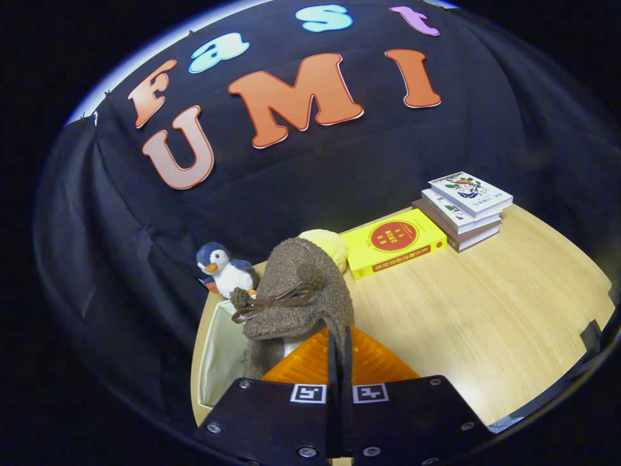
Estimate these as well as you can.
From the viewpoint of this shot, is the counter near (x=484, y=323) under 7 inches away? No.
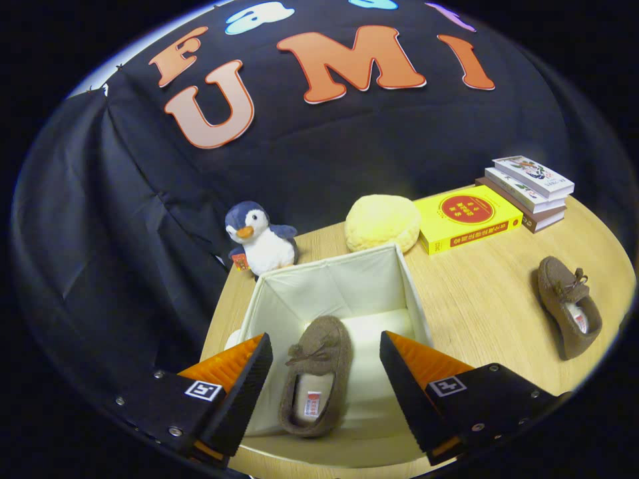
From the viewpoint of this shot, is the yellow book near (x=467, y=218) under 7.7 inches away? No.
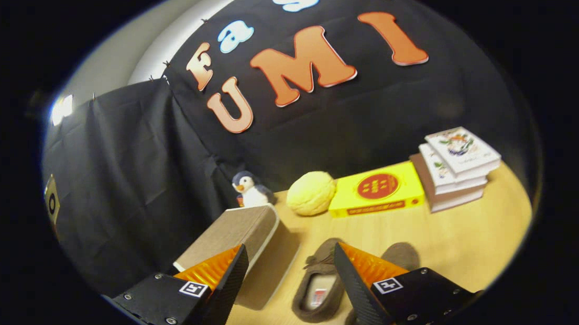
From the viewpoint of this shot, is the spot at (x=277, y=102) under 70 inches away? Yes.
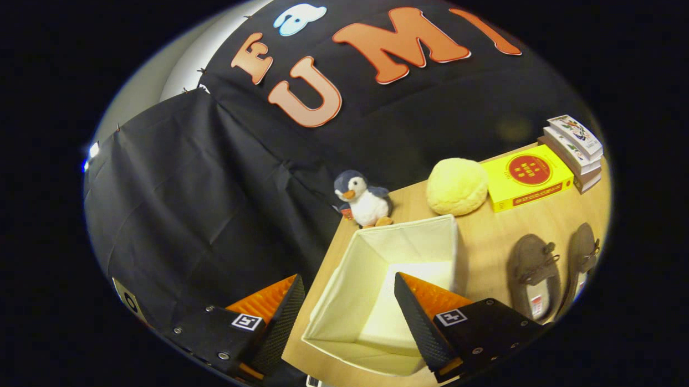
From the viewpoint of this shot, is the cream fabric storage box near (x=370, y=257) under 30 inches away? Yes.
